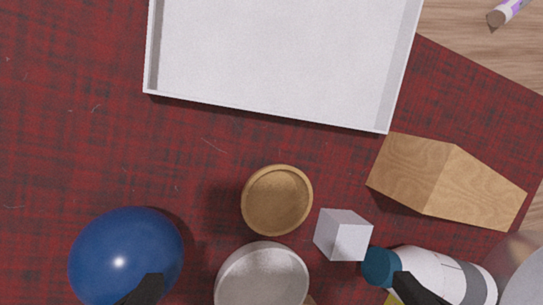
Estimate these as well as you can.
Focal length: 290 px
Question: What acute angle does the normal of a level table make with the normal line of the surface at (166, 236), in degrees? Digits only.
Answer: 65

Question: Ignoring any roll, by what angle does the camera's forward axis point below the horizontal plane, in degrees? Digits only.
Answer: 68

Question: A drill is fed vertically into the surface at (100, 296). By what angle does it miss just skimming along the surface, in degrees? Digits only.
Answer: 68

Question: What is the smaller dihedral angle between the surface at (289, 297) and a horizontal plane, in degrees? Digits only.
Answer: 72

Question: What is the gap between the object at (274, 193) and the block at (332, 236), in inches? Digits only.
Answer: 0.7

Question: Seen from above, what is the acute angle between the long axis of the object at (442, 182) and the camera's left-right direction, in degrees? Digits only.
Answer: 22

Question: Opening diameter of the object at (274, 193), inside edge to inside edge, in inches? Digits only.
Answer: 1.8

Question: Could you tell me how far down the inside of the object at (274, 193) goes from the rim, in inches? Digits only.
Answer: 0.5

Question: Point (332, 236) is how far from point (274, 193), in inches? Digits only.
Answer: 2.0

